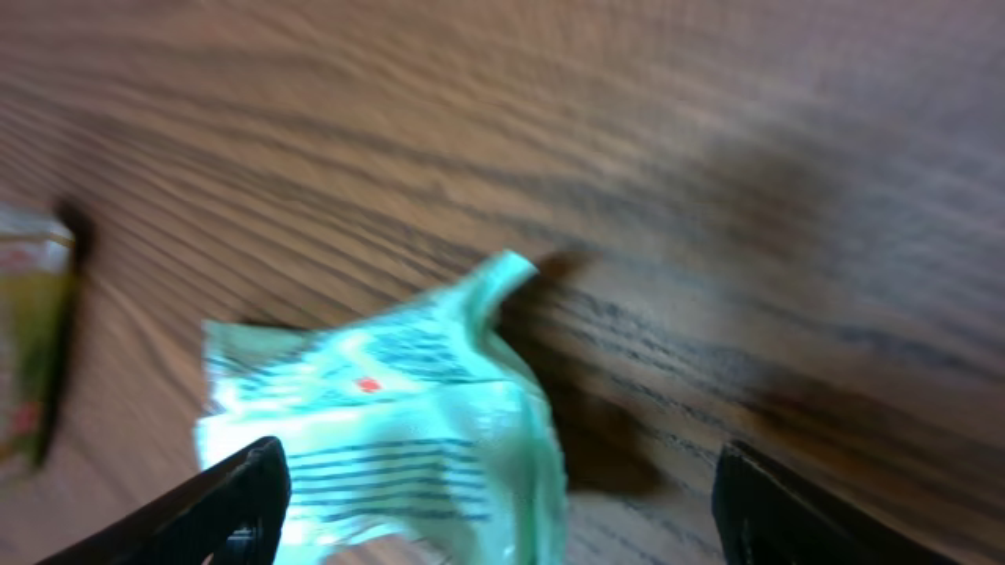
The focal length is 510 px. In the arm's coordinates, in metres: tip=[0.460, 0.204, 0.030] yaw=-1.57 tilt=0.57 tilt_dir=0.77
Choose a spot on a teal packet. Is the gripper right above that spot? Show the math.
Teal packet: at (399, 400)
Spot straight below the gripper: (533, 435)
Gap right in the picture: about -0.033 m
Gap up in the picture: about 0.005 m
Picture right, in the arm's axes = (cos(yaw), sin(yaw)) = (cos(-1.57), sin(-1.57)) = (0.001, -1.000)
Picture up, in the arm's axes = (-sin(yaw), cos(yaw)) = (1.000, 0.001)
Move = gap right * picture right + gap up * picture up = -0.033 * (0.001, -1.000) + 0.005 * (1.000, 0.001) = (0.005, 0.033) m
Target = tip + move = (0.460, 0.204) + (0.005, 0.033) = (0.465, 0.237) m
Distance to move = sqrt(0.005^2 + 0.033^2) = 0.033 m
Lined up (within 0.02 m)? 0.033 >= 0.02, so no
